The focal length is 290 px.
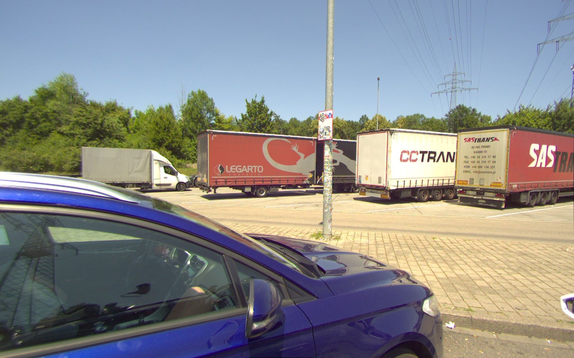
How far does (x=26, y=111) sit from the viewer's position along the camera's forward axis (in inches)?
1502

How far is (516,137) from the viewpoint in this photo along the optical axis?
14.7 meters

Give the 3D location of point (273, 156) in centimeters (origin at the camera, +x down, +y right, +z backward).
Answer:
(-158, -101, -1950)

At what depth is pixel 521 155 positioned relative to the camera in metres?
15.1

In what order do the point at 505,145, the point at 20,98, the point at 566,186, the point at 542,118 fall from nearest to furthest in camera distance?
the point at 505,145 → the point at 566,186 → the point at 542,118 → the point at 20,98

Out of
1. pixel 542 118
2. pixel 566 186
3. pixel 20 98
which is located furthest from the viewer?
pixel 20 98

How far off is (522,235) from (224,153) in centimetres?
1453

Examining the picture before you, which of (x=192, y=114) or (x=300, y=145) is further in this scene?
(x=192, y=114)

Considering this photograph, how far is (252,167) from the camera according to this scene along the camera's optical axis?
18.7m

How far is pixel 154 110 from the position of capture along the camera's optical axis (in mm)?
37810

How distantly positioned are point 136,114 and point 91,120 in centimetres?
771

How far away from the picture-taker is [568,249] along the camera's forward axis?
5.84m

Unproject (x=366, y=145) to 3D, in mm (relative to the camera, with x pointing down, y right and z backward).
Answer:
(-2010, 4478, -17087)

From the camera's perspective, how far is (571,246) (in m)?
5.97

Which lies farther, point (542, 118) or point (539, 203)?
point (542, 118)

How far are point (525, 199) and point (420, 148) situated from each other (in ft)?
18.0

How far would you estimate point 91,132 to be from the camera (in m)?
35.9

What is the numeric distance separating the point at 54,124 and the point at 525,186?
54.6m

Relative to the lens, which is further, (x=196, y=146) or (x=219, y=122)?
(x=219, y=122)

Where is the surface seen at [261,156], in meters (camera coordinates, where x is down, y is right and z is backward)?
(-1.52, -1.80, -19.03)

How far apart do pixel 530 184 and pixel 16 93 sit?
55897mm

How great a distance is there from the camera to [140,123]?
41220 mm

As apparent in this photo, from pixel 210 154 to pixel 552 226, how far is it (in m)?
15.6
